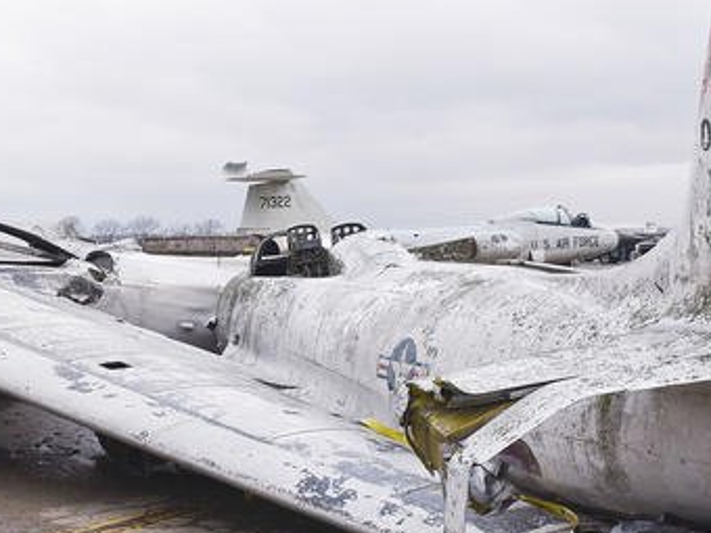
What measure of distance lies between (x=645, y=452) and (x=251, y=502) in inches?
123

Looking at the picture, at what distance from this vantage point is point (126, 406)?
722 cm

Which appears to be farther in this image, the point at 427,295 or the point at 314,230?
the point at 314,230

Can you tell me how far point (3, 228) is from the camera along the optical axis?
12751 millimetres

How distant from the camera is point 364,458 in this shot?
21.6ft

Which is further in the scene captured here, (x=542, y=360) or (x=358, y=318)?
(x=358, y=318)

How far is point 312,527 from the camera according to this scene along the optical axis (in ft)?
22.7

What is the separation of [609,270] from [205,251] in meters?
49.5

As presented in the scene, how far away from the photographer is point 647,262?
608cm

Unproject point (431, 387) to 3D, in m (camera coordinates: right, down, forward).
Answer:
(0.30, 0.48, 4.67)

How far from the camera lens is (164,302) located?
12081 millimetres

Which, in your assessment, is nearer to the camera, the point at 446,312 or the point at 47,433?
the point at 446,312

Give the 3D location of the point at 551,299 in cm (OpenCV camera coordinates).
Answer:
(111, 19, 677)

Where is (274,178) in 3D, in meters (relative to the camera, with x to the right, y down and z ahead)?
(-2.70, -2.93, 39.05)

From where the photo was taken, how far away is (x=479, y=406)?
4819mm

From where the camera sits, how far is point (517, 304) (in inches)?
275

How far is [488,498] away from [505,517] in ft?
4.11

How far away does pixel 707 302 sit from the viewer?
5435mm

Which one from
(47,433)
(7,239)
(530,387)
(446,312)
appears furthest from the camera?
(7,239)

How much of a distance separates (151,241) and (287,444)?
206 feet

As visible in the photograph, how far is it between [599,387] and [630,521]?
1.34 metres

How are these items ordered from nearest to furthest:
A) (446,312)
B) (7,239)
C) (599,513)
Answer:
(599,513)
(446,312)
(7,239)

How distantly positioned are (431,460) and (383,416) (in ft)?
11.0
